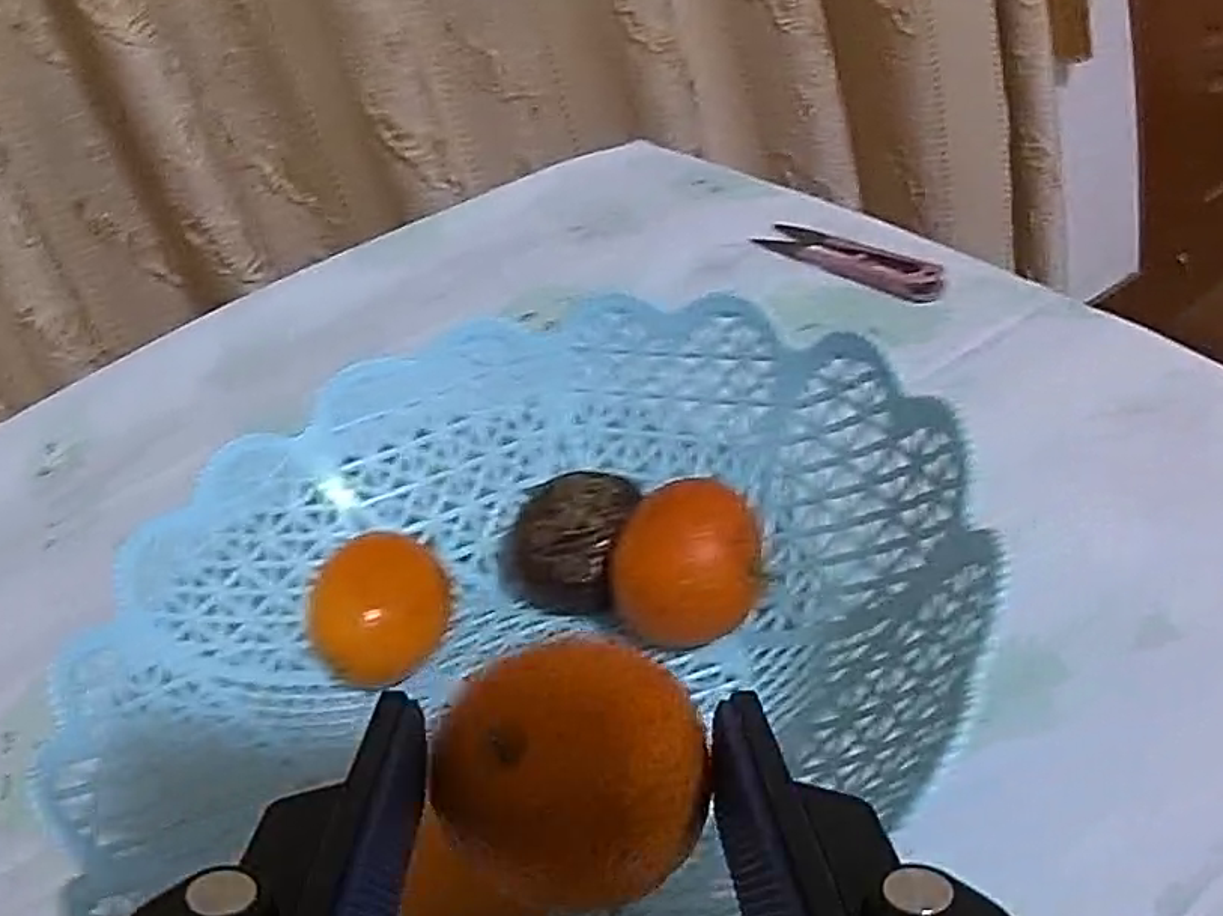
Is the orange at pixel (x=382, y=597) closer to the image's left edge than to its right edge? Yes.
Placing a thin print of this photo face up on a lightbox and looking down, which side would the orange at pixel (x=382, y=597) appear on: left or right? Left.
